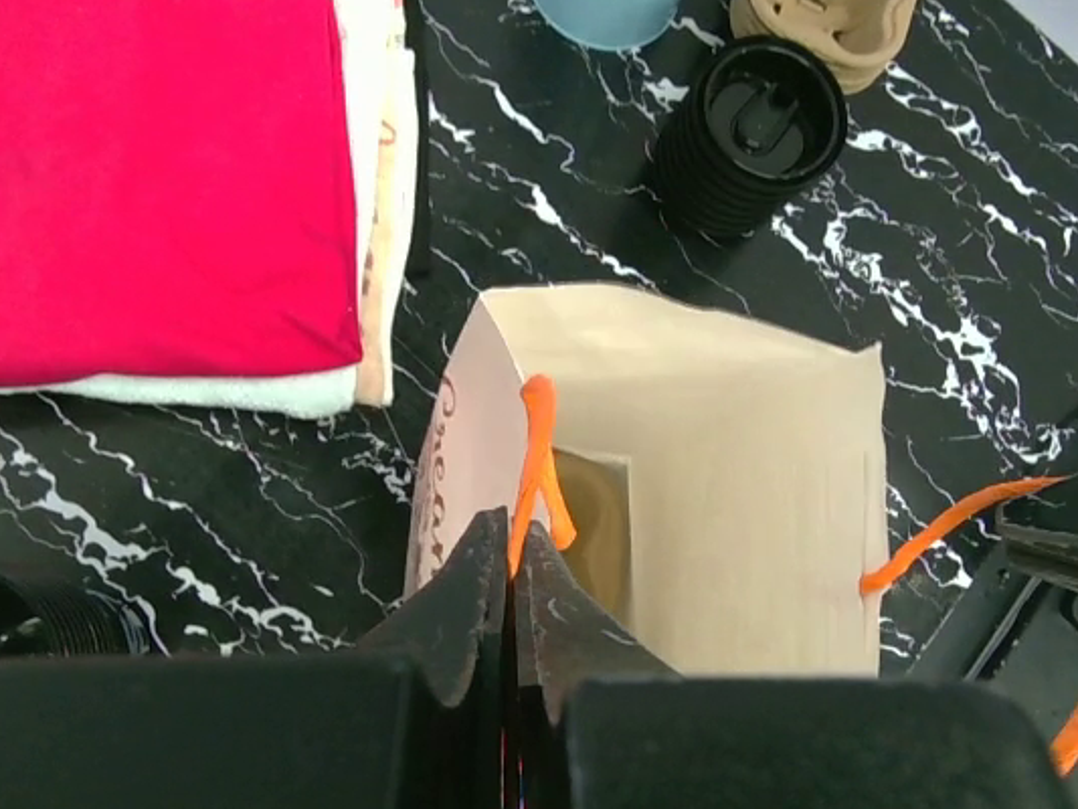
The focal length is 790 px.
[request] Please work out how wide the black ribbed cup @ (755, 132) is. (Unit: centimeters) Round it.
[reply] 8 centimeters.
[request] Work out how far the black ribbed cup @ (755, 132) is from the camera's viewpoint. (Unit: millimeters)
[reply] 448 millimeters.
